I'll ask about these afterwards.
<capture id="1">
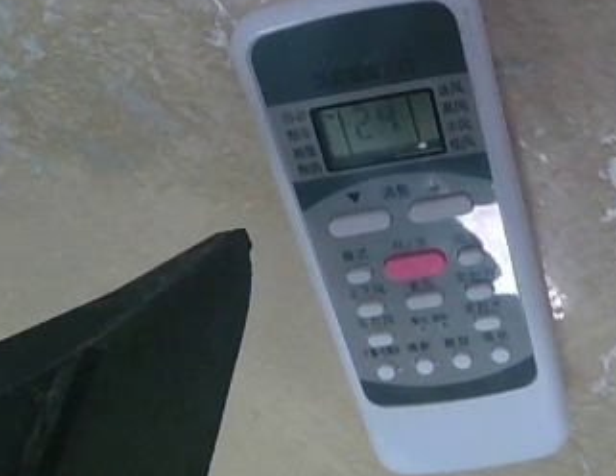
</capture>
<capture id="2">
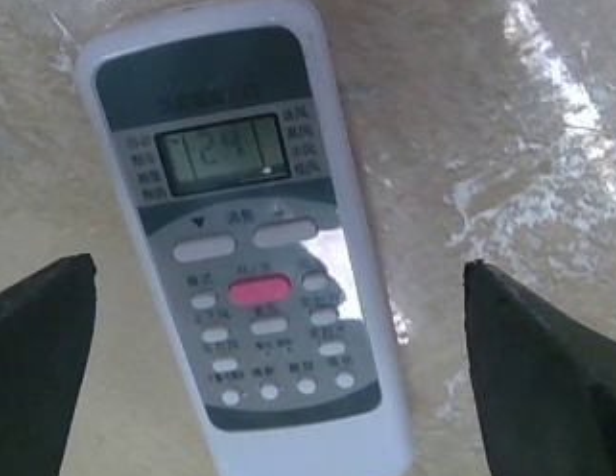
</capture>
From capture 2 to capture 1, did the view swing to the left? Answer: yes
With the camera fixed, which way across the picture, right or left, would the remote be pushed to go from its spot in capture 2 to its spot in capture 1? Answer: right
